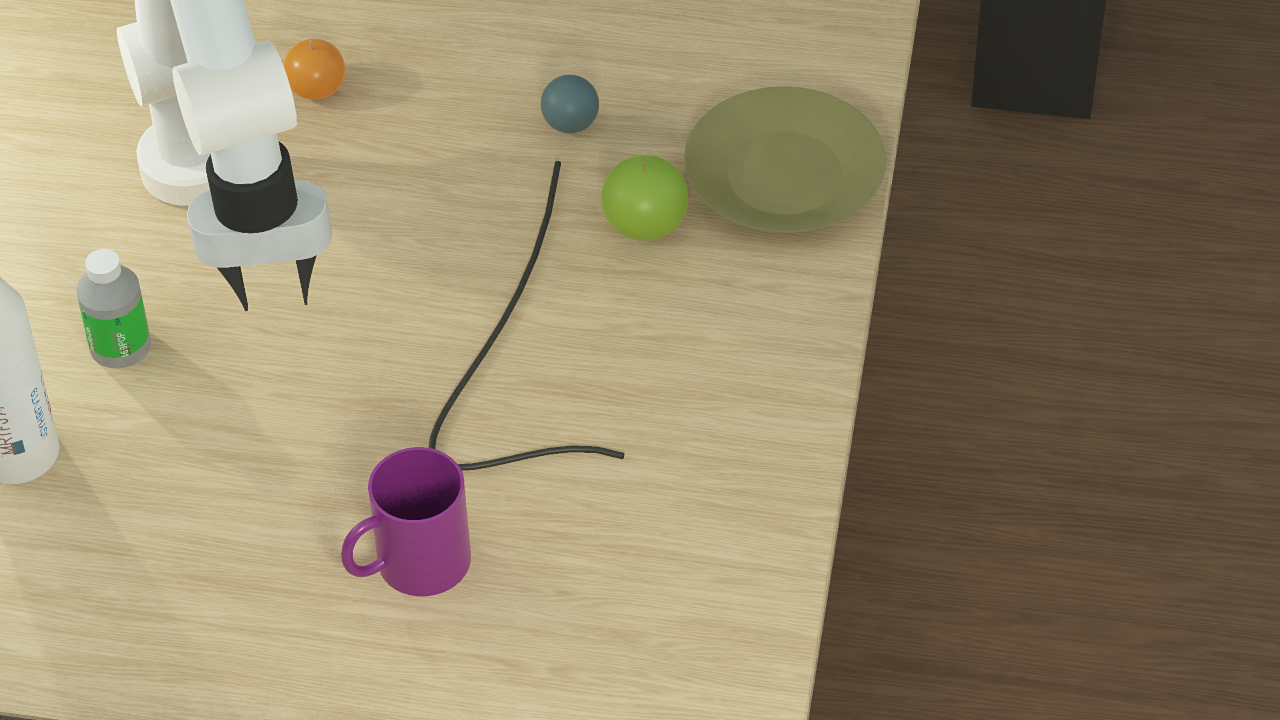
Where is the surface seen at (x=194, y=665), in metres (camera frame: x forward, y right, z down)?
(2.672, -0.376, 0.258)

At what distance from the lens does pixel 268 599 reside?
2715 millimetres

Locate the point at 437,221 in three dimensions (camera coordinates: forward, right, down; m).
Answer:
(2.996, -0.192, -0.131)

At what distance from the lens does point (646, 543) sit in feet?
9.015

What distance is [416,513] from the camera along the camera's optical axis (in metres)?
2.752

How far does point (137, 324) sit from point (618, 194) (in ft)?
1.496

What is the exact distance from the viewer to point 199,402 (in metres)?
2.857

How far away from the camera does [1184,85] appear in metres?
3.983

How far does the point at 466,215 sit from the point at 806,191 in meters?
0.324

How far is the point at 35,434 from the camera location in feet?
9.077

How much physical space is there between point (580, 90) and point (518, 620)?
0.586 m

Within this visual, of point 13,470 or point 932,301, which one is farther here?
point 932,301

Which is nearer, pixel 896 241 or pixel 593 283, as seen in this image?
pixel 593 283

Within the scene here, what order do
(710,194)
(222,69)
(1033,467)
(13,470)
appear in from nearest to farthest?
(222,69), (13,470), (710,194), (1033,467)

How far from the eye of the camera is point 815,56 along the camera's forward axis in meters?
3.132

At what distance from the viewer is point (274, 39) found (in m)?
3.159

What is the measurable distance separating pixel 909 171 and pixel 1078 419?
0.431 metres
